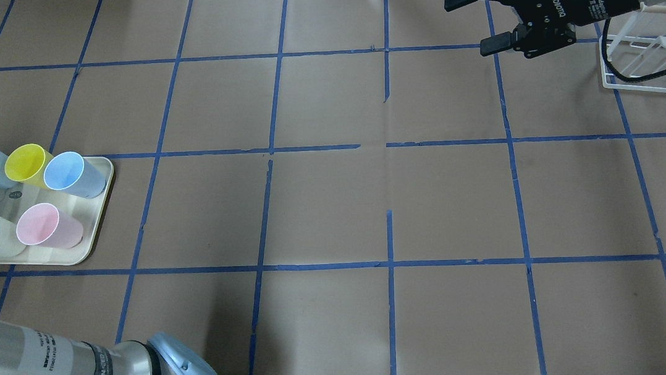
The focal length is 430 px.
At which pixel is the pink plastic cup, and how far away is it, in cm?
(41, 223), 81.1 cm
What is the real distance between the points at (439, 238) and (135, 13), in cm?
92.2
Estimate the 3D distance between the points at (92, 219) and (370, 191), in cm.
54.9
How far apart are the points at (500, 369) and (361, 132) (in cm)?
49.9
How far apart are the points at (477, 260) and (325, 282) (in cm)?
27.7
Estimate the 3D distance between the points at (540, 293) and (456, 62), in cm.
49.8
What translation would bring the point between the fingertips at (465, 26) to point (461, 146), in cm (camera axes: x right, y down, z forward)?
6.7, 13.3, 37.1
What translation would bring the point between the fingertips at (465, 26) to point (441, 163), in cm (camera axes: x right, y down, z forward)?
2.5, 16.6, 36.3
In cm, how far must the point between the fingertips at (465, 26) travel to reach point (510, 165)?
42.4
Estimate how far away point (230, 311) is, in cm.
76.8
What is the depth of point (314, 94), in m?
0.945
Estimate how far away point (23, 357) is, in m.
0.395
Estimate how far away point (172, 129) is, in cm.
93.0
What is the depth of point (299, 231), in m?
0.820
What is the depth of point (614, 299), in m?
0.742
